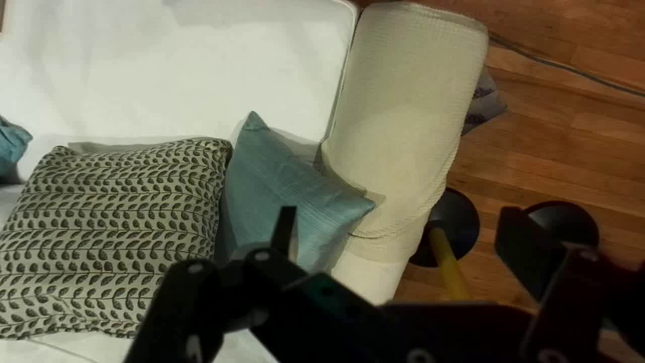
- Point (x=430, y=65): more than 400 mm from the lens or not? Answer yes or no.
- Yes.
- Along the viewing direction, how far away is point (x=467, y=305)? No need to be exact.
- 97 mm.
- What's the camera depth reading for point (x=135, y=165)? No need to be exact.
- 785 mm.
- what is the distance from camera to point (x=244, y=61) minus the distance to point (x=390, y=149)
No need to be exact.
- 115 mm.
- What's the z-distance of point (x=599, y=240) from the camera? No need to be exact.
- 1387 mm.
